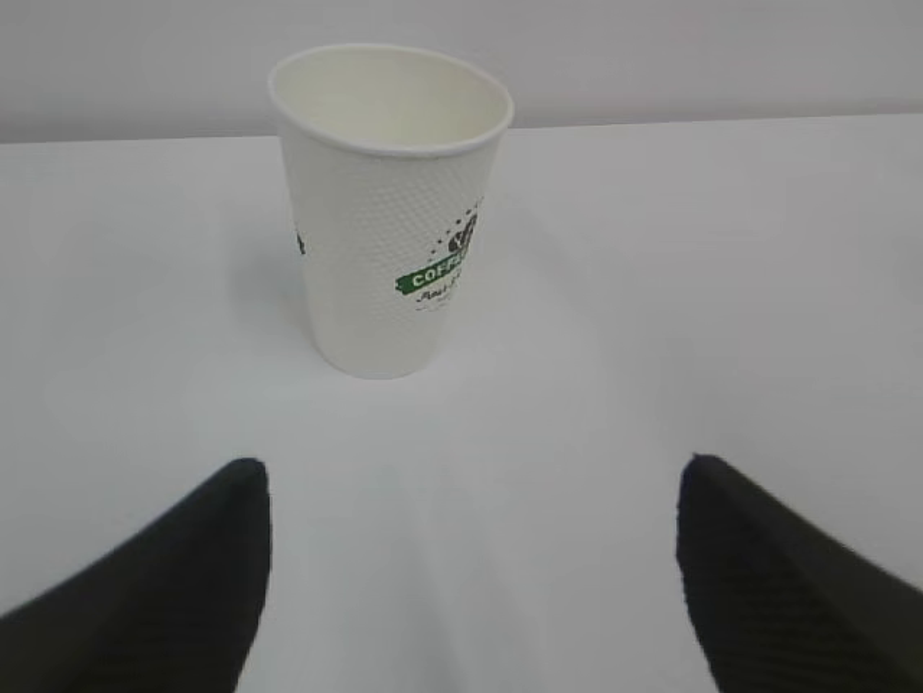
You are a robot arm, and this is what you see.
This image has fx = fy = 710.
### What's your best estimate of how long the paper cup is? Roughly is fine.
13 centimeters

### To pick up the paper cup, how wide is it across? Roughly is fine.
7 centimeters

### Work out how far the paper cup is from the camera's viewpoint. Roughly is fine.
24 centimeters

